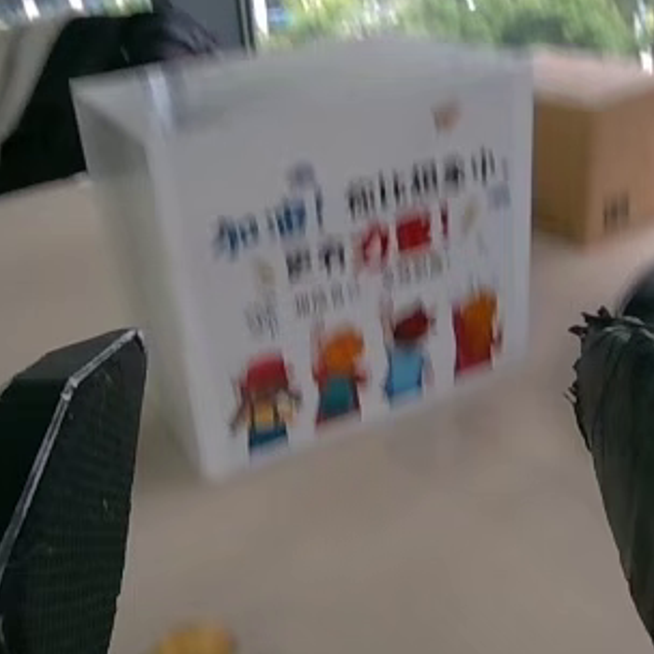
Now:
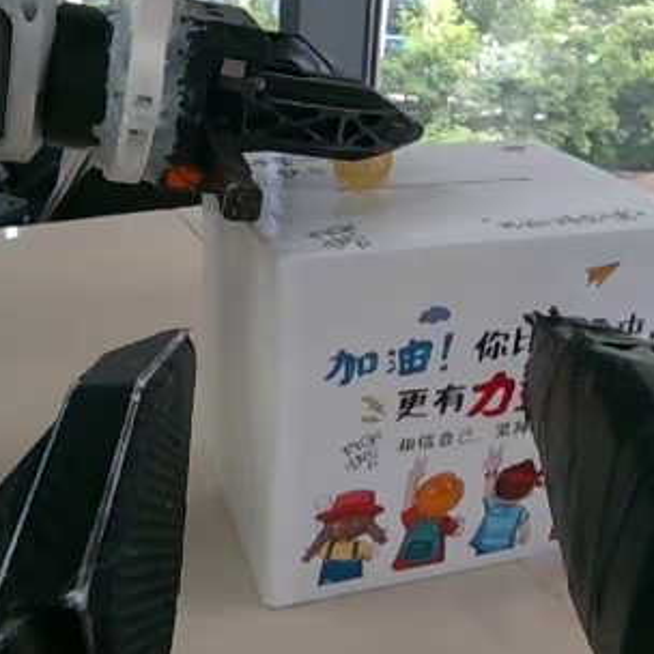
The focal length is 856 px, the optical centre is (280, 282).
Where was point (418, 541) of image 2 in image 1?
[333, 397]
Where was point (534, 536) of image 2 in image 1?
[440, 377]
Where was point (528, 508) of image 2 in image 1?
[427, 351]
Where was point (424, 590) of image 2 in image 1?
[350, 443]
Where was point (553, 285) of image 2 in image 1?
[405, 133]
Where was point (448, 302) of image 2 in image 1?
[310, 156]
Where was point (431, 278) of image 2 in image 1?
[290, 139]
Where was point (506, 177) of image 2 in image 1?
[359, 60]
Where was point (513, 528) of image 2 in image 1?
[417, 371]
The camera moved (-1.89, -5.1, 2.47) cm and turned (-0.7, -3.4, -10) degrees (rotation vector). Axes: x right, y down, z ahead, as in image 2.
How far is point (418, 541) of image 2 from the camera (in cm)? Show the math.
Same point in image 1: (333, 397)
Lens distortion: small
Corrected for the turn = (333, 397) rotated by (0.7, 3.4, 10) degrees = (364, 399)
Shift in y = 399 - 541 = -142 px
Pixels from centre = 399 - 282 = 117 px
Depth = (focal length * move down - pixels from centre * move ahead) / shift = (856 * (-5.1) - 117 * 2.47) / (-142) = (-4365.6 - 288.99) / (-142) = -4654.59 / (-142) = 32.8 cm
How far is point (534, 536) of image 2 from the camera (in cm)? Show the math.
Same point in image 1: (440, 377)
Lens distortion: small
Corrected for the turn = (440, 377) rotated by (0.7, 3.4, 10) degrees = (474, 399)
Shift in y = 399 - 536 = -137 px
Pixels from centre = 399 - 282 = 117 px
Depth = (focal length * move down - pixels from centre * move ahead) / shift = (856 * (-5.1) - 117 * 2.47) / (-137) = (-4365.6 - 288.99) / (-137) = -4654.59 / (-137) = 34.0 cm
